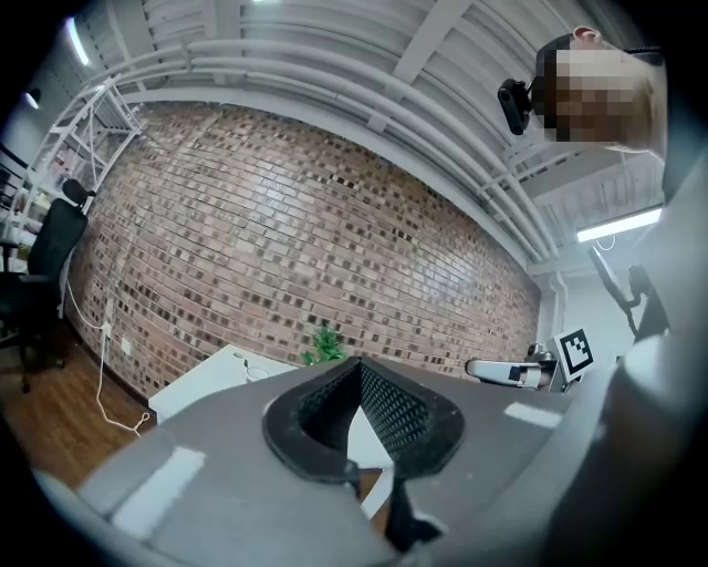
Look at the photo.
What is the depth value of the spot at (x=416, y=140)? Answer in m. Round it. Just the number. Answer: 1.04
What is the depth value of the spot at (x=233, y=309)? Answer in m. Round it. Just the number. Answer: 0.77
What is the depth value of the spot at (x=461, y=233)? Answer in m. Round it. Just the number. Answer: 1.38
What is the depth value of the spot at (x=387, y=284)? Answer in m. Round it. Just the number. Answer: 1.07
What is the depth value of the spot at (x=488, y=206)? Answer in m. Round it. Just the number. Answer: 1.57
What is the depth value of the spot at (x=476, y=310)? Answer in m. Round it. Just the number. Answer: 1.34
